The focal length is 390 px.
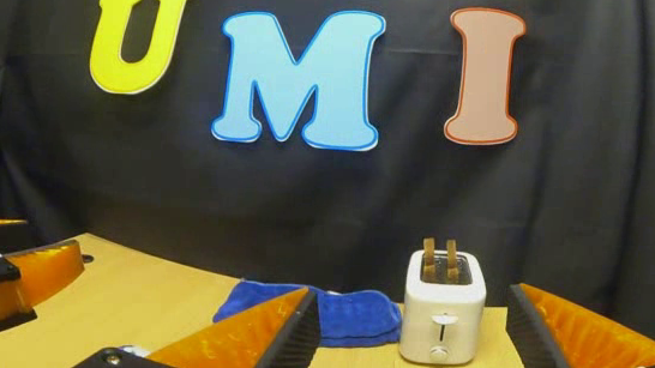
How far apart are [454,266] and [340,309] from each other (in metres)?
0.238

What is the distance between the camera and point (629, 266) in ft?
1.704

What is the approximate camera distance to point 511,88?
2.036ft

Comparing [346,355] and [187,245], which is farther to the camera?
[187,245]

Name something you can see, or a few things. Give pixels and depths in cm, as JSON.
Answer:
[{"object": "crumpled blue cloth", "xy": [350, 315], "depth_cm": 64.0}, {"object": "white toaster", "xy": [440, 306], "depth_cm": 47.8}]

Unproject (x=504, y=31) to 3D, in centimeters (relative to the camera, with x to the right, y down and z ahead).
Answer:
(32.5, -32.2, 60.6)

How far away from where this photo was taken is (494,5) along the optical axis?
60.1 centimetres

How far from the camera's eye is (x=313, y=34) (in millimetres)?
683

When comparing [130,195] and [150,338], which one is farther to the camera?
[130,195]

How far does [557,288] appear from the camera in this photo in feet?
2.031

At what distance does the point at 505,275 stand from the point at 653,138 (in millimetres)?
410

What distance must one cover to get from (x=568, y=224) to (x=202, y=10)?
35.54 inches

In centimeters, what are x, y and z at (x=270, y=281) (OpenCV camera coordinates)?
(-12.8, 23.6, 79.3)

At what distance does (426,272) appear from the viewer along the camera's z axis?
0.547 metres

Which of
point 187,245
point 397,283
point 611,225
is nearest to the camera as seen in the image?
point 611,225

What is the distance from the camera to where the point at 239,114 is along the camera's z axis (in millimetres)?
731

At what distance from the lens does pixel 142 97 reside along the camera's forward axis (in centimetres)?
78.3

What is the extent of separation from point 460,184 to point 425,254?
0.622 feet
